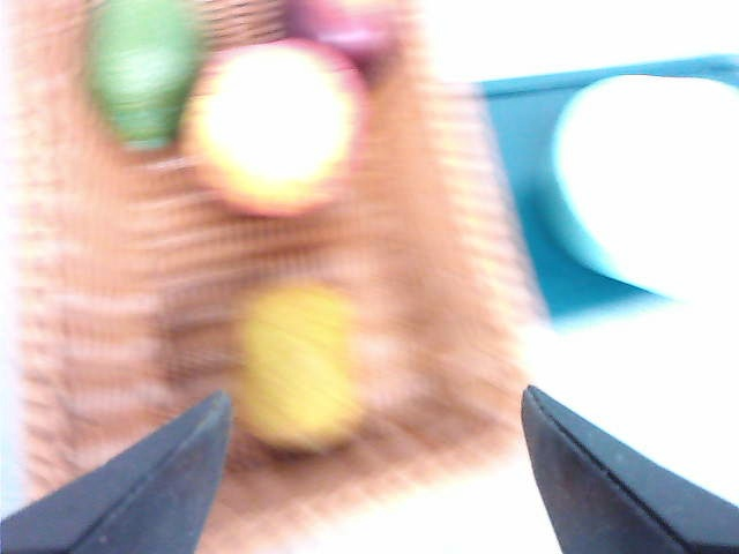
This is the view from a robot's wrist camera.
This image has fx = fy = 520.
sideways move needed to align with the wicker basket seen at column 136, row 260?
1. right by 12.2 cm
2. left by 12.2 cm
2. left by 12.2 cm
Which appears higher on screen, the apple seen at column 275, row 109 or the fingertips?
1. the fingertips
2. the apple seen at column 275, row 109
2. the apple seen at column 275, row 109
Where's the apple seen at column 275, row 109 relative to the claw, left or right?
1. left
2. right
1. left
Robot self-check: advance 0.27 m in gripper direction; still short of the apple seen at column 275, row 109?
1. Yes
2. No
2. No
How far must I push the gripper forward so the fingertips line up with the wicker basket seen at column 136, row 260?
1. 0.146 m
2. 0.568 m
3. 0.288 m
1. 0.146 m
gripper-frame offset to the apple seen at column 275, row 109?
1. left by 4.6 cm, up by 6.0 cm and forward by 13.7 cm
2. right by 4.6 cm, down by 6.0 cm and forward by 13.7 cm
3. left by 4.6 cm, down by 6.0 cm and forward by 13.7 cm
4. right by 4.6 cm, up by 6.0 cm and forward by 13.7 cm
1. left by 4.6 cm, up by 6.0 cm and forward by 13.7 cm
